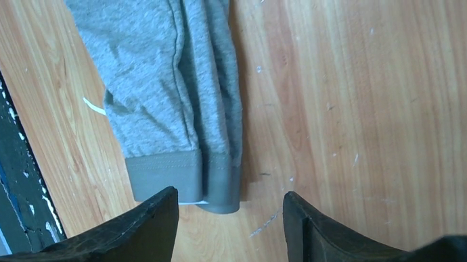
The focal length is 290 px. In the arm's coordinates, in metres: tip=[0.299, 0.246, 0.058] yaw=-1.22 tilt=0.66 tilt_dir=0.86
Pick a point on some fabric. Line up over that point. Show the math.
Fabric: pixel (157, 42)
Spot straight below the gripper: (257, 168)
Gap right in the picture ≈ -0.050 m
Gap up in the picture ≈ 0.077 m
Picture right, in the arm's axes = (cos(yaw), sin(yaw)) = (cos(-1.22), sin(-1.22)) = (0.344, -0.939)
Picture up, in the arm's axes = (-sin(yaw), cos(yaw)) = (0.939, 0.344)
Move = gap right × picture right + gap up × picture up = -0.050 × (0.344, -0.939) + 0.077 × (0.939, 0.344) = (0.055, 0.073) m
New position = tip + move = (0.299, 0.246) + (0.055, 0.073) = (0.354, 0.319) m
Length of the move = √(0.055² + 0.073²) = 0.091 m
Lined up already (within 0.02 m)? 0.091 ≥ 0.02, so no
